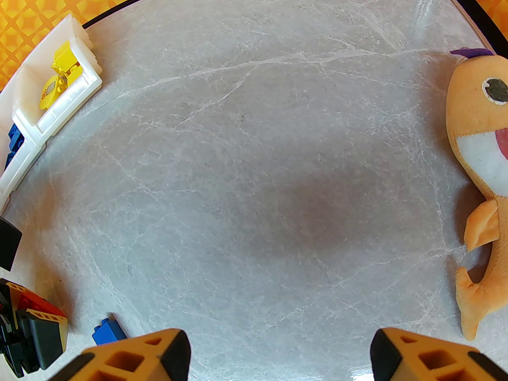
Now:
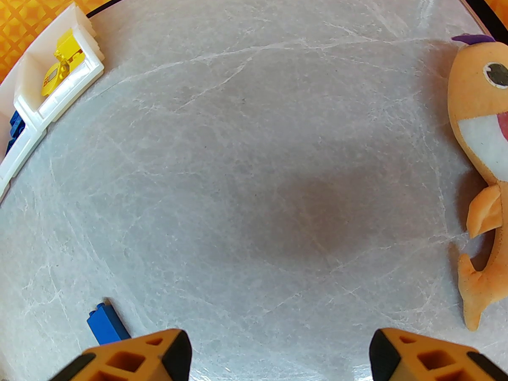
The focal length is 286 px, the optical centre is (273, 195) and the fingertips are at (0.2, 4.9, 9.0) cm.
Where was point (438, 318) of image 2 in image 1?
[436, 329]
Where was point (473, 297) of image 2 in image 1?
[471, 309]
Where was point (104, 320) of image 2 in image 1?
[109, 335]
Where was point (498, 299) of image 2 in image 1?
[495, 309]
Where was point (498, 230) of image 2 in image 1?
[495, 243]
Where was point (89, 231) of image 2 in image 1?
[91, 247]
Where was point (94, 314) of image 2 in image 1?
[99, 329]
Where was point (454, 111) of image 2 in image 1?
[452, 127]
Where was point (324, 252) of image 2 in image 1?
[325, 268]
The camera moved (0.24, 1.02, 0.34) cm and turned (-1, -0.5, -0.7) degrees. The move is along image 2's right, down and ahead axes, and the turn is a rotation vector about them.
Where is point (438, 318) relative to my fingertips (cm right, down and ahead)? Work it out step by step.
In image 1: (436, 329)
Lens distortion: small
Corrected for the turn = (436, 329) rotated by (1, 0.5, 0.7) degrees = (436, 326)
Disparity in y = 326 − 318 = 8 px, too small to triangulate
Estimated depth ≈ 18.2 cm
Right of the camera ≈ 13.3 cm
Down from the camera ≈ 9.9 cm
From the fingertips = (right, down, depth) − fingertips = (13.3, 9.9, 18.2) − (0.2, 4.9, 9.0) = (13.1, 5.0, 9.2) cm
Between the fingers? no
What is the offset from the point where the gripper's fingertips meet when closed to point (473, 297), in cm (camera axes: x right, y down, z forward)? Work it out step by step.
In image 1: (471, 309)
Lens distortion: small
Corrected for the turn = (471, 309) rotated by (1, 0.5, 0.7) degrees = (472, 306)
Disparity in y = 306 − 297 = 9 px, too small to triangulate
Estimated depth ≈ 16.4 cm
Right of the camera ≈ 15.4 cm
Down from the camera ≈ 7.9 cm
From the fingertips = (right, down, depth) − fingertips = (15.4, 7.9, 16.4) − (0.2, 4.9, 9.0) = (15.2, 3.0, 7.4) cm
Between the fingers? no
